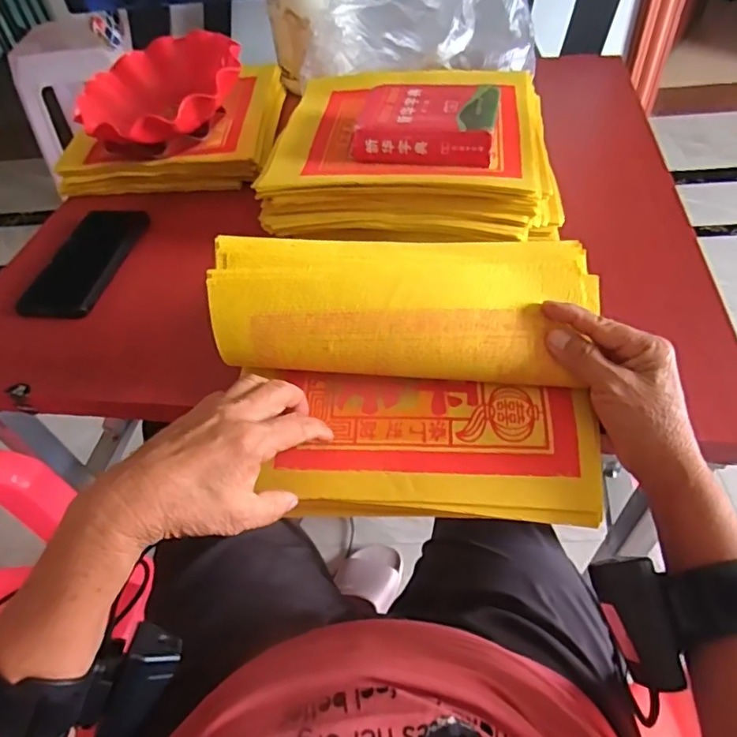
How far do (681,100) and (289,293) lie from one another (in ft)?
7.874

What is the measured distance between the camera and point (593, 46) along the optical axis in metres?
1.104

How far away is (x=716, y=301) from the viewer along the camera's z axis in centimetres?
46.8

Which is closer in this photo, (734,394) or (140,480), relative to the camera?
(140,480)

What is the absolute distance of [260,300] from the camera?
0.363m

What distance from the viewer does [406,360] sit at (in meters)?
0.378

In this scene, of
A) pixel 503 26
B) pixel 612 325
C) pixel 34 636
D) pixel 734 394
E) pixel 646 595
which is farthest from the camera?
pixel 503 26

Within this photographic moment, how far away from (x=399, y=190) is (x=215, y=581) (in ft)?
1.276

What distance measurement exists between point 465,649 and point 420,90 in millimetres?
519

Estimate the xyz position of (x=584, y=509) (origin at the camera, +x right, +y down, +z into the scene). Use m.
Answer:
(0.140, 0.092, 0.353)

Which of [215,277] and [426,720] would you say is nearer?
[426,720]

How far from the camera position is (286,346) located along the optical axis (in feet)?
1.232

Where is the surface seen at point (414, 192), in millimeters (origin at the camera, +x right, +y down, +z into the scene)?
(43, -164, 505)

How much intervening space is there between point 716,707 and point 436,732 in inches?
5.92

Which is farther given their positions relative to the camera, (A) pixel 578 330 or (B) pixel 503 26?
(B) pixel 503 26

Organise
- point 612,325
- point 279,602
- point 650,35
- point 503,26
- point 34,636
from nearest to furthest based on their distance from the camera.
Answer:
point 34,636 < point 612,325 < point 279,602 < point 503,26 < point 650,35

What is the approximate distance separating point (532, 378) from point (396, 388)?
0.320 ft

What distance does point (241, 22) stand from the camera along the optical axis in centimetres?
168.4

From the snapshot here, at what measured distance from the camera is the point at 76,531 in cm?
28.6

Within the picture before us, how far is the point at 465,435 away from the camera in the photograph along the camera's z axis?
38.0cm

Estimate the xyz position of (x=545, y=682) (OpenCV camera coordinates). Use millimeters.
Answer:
(118, 209, 362)

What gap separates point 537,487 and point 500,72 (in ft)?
1.640

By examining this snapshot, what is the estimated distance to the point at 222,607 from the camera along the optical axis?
17.94 inches
